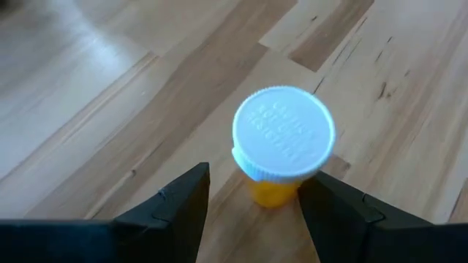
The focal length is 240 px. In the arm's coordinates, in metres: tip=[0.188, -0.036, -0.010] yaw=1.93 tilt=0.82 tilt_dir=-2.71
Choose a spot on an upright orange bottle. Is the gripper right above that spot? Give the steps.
Upright orange bottle: pixel (278, 164)
Where the gripper would land: (257, 174)
Gap right in the picture ≈ 0.004 m
Gap up in the picture ≈ -0.013 m (measured parallel to the ground, though from here the point appears above the landing spot)
Picture right, in the arm's axes = (cos(yaw), sin(yaw)) = (cos(1.93), sin(1.93)) = (-0.352, 0.936)
Picture up, in the arm's axes = (-sin(yaw), cos(yaw)) = (-0.936, -0.352)
Move = gap right × picture right + gap up × picture up = 0.004 × (-0.352, 0.936) + (-0.013) × (-0.936, -0.352) = (0.011, 0.008) m
New position = tip + move = (0.188, -0.036) + (0.011, 0.008) = (0.199, -0.028) m
Length of the move = √(0.011² + 0.008²) = 0.014 m
Lined up (within 0.02 m)? 0.014 < 0.02, so yes
